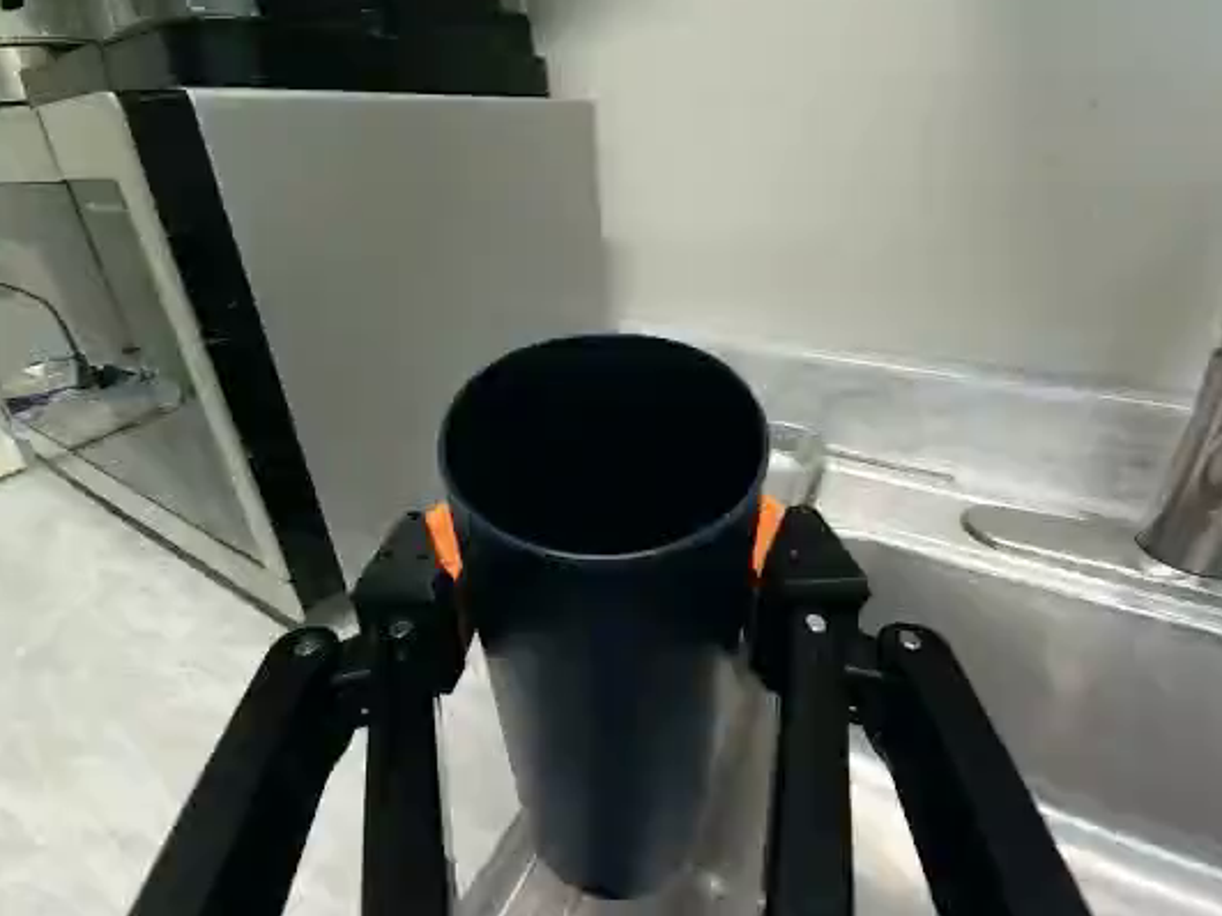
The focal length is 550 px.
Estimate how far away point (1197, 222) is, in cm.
37.8
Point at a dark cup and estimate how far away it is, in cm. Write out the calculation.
Position in the image: (599, 456)
Edges: (547, 862), (619, 333)
Size in the image = √((619 - 547)² + (862 - 333)²) = 534 px
Physical size ≈ 16.7 cm
Depth = focal length × physical size / size in the image = 550 × 16.7 / 534 = 17.2 cm
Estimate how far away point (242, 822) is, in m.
0.086
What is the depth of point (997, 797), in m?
0.088
